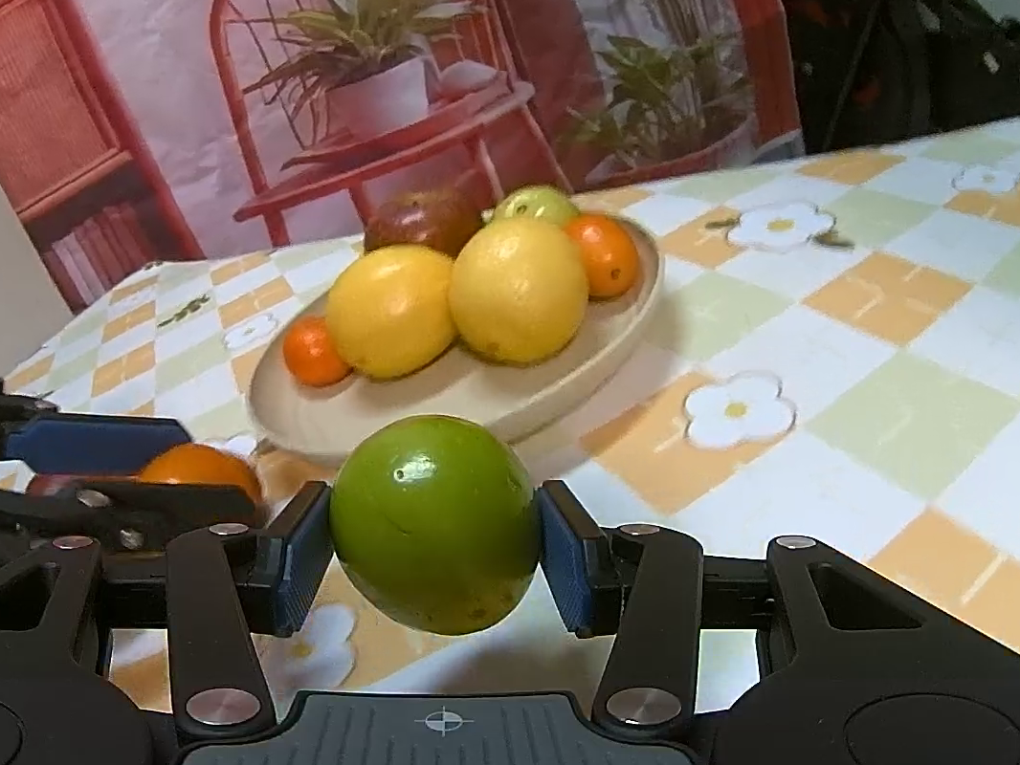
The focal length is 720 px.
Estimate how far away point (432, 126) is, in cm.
98.9
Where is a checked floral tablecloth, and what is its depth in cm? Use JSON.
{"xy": [899, 418], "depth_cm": 19.1}
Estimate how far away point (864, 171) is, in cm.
34.4
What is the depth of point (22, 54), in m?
0.78
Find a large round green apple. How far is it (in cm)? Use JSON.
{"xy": [435, 523], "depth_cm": 12.1}
